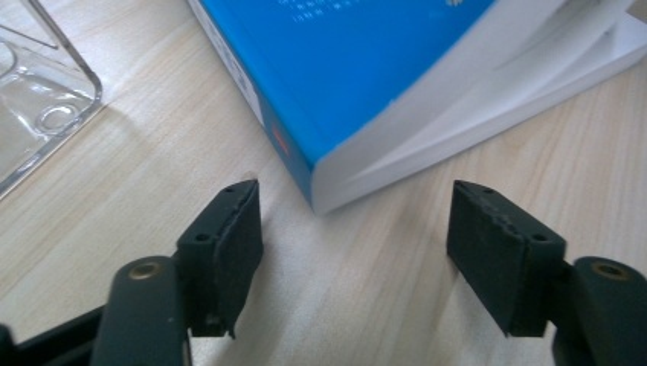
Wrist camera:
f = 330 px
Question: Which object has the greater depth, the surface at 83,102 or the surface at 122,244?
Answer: surface at 83,102

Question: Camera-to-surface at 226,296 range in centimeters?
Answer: 7.1

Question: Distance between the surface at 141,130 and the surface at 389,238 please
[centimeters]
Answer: 10.4

